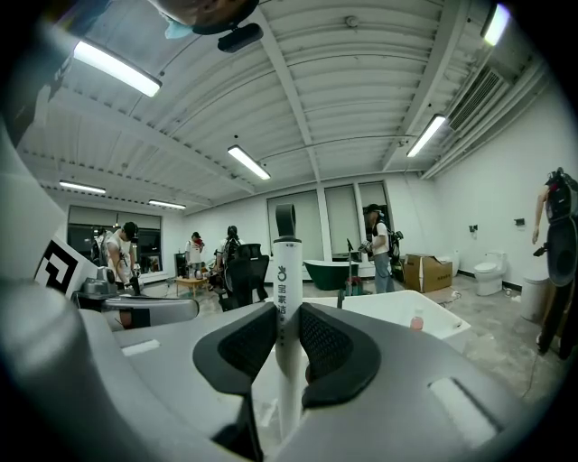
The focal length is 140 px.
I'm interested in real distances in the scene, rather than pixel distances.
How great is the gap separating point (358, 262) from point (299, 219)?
1.952 metres

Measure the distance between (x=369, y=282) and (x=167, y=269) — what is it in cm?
634.9

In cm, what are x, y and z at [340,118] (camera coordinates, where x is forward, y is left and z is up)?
(161.9, -76.2, 171.5)

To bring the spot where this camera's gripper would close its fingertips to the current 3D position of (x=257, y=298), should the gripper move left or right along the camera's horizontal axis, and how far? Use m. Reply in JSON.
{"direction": "left", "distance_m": 0.341}

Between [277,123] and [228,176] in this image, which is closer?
[277,123]

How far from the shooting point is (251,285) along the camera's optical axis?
1.395 metres

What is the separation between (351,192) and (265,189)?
235.1 cm

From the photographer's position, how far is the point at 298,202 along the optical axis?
12.401 ft

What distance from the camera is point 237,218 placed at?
4156mm

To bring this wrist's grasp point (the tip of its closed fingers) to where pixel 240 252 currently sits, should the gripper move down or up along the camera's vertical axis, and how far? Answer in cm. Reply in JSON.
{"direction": "down", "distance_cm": 14.5}

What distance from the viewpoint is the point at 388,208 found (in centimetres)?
299.2

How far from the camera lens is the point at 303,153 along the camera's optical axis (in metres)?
2.503

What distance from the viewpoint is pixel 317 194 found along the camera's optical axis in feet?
11.654

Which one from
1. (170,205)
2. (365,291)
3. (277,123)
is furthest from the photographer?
(170,205)

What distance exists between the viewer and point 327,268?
269.1cm

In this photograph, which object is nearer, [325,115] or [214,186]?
[325,115]

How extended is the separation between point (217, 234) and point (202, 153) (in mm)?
2940

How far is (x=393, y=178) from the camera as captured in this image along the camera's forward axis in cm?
290.8

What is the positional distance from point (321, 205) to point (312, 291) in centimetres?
215.1

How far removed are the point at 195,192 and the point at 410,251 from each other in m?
6.022

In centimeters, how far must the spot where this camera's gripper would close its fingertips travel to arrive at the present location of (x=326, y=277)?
288.8

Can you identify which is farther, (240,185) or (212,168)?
(240,185)

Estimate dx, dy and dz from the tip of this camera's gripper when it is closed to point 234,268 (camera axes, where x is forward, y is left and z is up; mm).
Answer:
(1158, 532, -299)

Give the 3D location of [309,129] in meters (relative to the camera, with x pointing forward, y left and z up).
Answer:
(1.857, -0.321, 1.651)

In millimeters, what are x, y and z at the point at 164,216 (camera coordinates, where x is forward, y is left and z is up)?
(3901, 4497, 605)

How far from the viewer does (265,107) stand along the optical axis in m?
1.377

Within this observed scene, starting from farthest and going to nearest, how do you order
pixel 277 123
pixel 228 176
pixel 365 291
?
pixel 228 176, pixel 365 291, pixel 277 123
